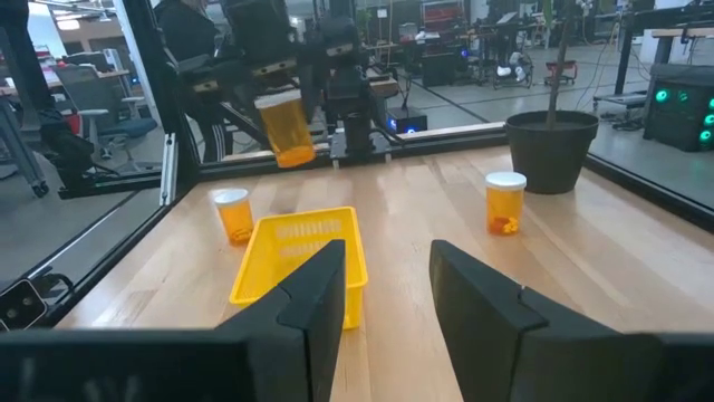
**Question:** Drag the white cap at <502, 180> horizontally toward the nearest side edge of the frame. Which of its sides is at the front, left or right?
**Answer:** Right

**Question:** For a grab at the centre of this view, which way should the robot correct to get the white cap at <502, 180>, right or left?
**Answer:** Right

